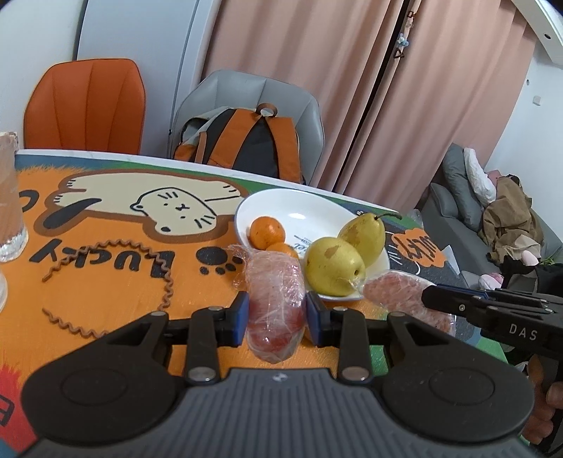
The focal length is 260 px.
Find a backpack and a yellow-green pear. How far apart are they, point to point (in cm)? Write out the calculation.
Backpack: pixel (239, 138), depth ≈ 68.3 cm
Yellow-green pear: pixel (335, 269), depth ≈ 25.5 cm
Offset across the image ≈ 34.0 cm
Depth offset = 68.3 - 25.5 = 42.8 cm
Straight-line distance = √(offset across the image² + depth offset²) = √(34.0² + 42.8²) = 54.7 cm
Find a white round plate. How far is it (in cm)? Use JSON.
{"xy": [308, 217], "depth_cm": 39.4}
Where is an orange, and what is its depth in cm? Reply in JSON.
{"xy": [266, 231], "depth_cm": 29.9}
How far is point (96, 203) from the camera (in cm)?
30.2
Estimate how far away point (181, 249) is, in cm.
29.0
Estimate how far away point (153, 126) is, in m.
0.90
